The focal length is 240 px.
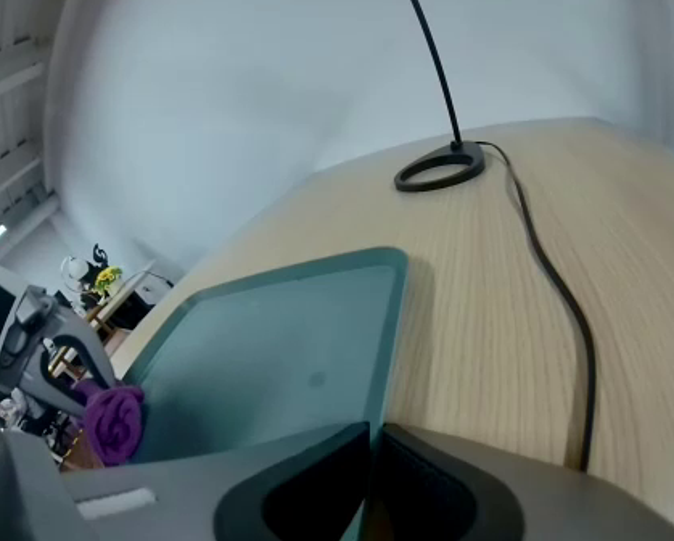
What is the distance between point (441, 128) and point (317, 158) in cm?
47.1

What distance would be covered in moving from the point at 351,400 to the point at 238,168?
1228mm

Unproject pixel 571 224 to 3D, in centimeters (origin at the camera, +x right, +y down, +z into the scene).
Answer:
(17.9, -4.4, 13.7)

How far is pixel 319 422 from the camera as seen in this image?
120mm

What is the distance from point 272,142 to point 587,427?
115.1cm

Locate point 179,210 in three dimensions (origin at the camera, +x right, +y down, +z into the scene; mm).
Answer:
(-1013, -404, 1480)

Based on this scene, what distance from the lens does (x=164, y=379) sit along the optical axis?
8.55 inches

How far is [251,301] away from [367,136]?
76.5 centimetres

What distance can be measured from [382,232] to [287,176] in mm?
905

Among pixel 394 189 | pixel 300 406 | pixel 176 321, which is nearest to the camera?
pixel 300 406

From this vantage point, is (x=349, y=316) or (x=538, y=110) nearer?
(x=349, y=316)

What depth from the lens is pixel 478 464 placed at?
51 millimetres

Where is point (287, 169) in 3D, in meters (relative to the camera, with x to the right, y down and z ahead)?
(-0.216, -0.425, 1.023)

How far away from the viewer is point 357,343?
0.478ft

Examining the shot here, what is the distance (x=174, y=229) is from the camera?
163.2 cm

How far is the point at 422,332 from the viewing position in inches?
5.12

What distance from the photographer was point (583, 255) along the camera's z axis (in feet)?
0.362

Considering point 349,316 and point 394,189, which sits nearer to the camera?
point 349,316

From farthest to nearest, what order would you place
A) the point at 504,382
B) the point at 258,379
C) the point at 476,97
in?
the point at 476,97 > the point at 258,379 > the point at 504,382

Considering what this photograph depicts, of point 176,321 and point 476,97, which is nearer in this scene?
point 176,321

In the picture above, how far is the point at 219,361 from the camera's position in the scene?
196 millimetres

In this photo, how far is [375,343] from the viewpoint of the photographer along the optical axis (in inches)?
5.52
